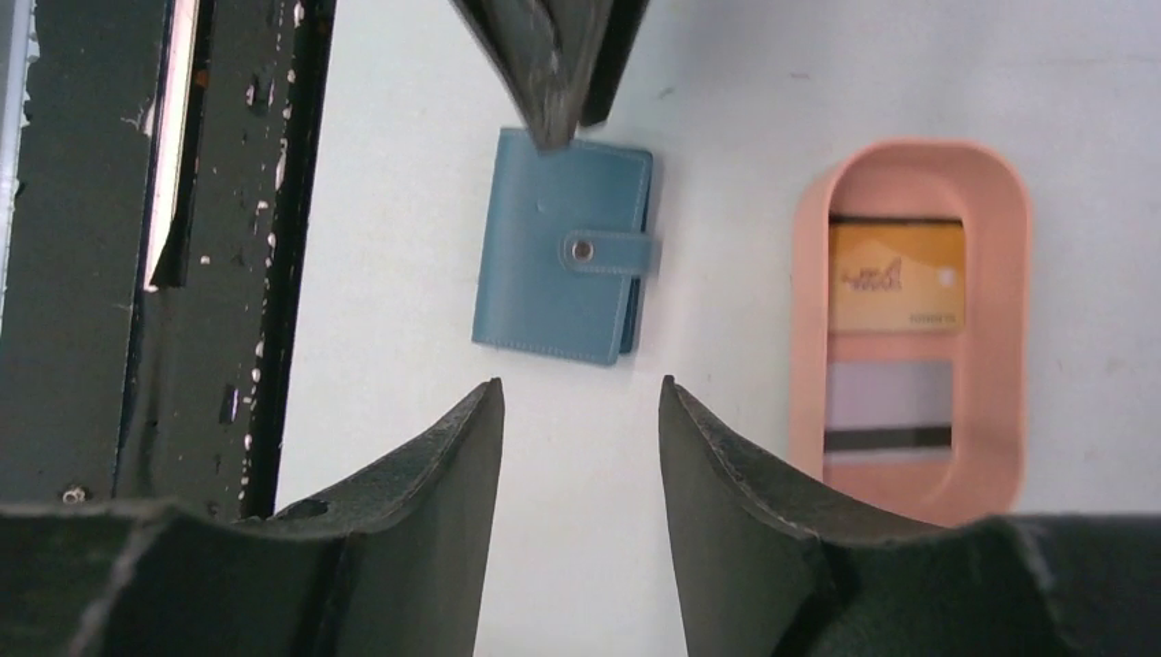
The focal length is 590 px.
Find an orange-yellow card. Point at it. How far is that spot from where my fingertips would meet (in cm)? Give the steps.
Where the fingertips would meet: at (579, 395), depth ≈ 14.9 cm
Orange-yellow card: at (897, 259), depth ≈ 30.2 cm
Ahead = object depth - fingertip depth = 30.2 - 14.9 = 15.3 cm
Right of the fingertips ≈ 16.2 cm
Down from the fingertips ≈ -5.3 cm
Straight-line distance = sqrt(ahead^2 + right^2 + down^2) = sqrt(15.3^2 + 16.2^2 + (-5.3)^2) = 22.9 cm
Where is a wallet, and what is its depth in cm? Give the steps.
Pixel: (566, 259)
Opposite edges: (551, 355), (584, 141)
Apparent size = sqrt((584 - 551)^2 + (355 - 141)^2) = 217 px
Physical size ≈ 10.2 cm
Depth = focal length * physical size / apparent size = 590 * 10.2 / 217 = 27.7 cm
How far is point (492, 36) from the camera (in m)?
0.194
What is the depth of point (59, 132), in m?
0.275
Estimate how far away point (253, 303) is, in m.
0.287
